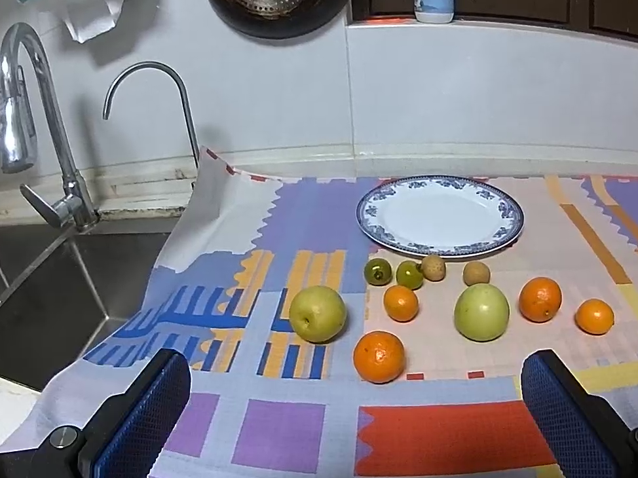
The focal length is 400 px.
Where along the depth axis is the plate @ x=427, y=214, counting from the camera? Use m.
0.530 meters

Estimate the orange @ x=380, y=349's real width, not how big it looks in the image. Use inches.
1.5 inches

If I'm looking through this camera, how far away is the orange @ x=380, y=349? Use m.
0.294 meters

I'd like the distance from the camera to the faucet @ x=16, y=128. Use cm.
34.1 centimeters

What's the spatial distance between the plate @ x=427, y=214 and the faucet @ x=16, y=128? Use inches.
21.4 inches

